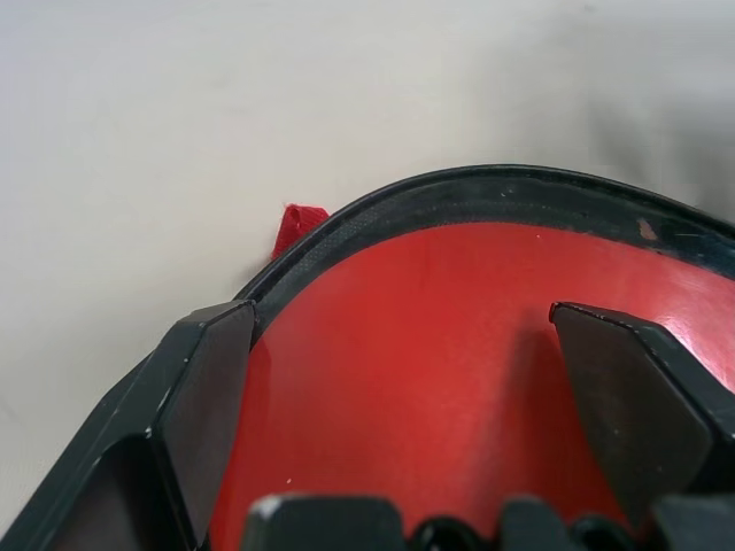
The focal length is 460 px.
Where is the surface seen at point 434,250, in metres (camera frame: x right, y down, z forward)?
(0.018, -0.007, 0.125)

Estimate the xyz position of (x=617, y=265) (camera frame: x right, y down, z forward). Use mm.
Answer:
(68, -3, 124)

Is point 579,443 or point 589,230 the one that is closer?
point 579,443

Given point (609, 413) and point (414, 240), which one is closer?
point (609, 413)

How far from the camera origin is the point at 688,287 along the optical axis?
119 millimetres

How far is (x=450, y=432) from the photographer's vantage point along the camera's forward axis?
0.097 meters

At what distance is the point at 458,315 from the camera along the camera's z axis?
0.113 m

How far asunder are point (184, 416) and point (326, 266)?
0.210 feet

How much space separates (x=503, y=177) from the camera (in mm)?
142

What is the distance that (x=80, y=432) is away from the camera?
0.059 m

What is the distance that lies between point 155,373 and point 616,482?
0.250ft

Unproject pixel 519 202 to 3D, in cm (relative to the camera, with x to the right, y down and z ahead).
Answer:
(4.6, -2.3, 13.7)

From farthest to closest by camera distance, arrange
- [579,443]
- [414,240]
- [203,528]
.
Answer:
[414,240] → [579,443] → [203,528]

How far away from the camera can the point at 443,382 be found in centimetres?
10.3

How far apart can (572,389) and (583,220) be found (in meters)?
0.060

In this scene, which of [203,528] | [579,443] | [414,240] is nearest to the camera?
[203,528]

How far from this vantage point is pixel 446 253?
0.125 meters

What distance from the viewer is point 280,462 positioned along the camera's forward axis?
9.3cm

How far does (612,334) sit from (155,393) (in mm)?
74

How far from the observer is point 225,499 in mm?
88

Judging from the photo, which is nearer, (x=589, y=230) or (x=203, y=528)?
(x=203, y=528)
